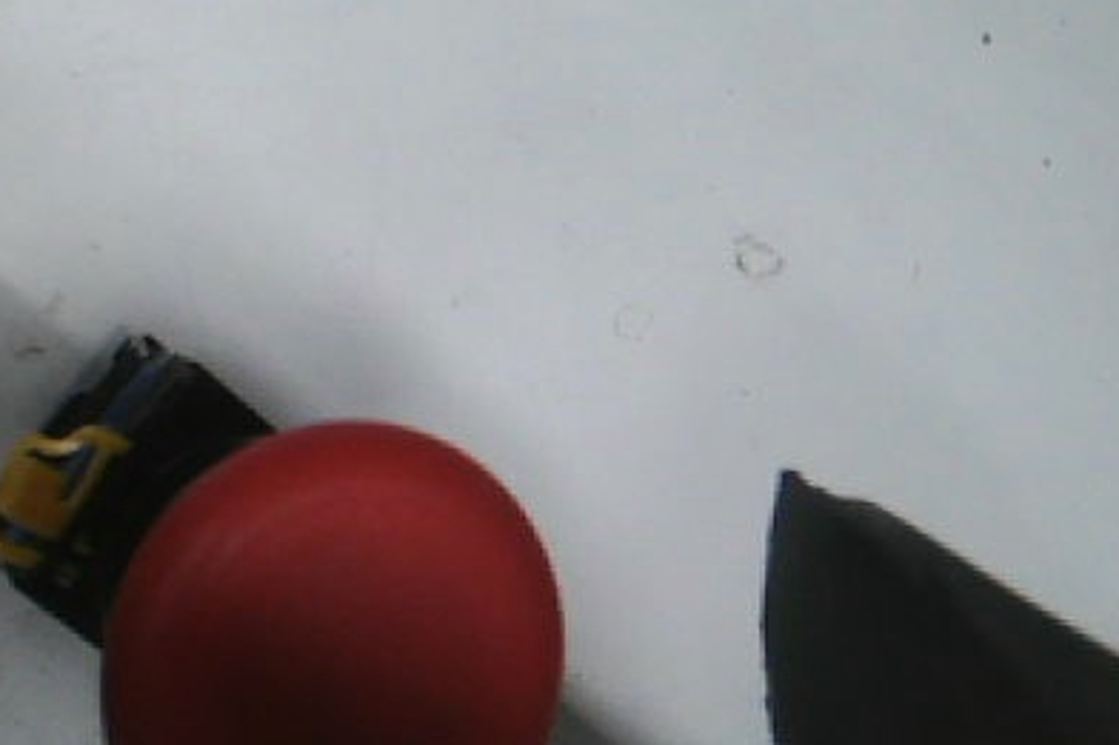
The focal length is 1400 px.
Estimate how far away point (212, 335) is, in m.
0.183
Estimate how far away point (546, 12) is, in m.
0.200
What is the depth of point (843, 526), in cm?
10.9
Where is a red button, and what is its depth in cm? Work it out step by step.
Location: (335, 637)
Endpoints: (107, 666), (560, 666)
Size in pixels = 560 - 107 = 453 px
Physical size ~ 3.8 cm
Depth = focal length * physical size / size in pixels = 1400 * 3.8 / 453 = 11.7 cm
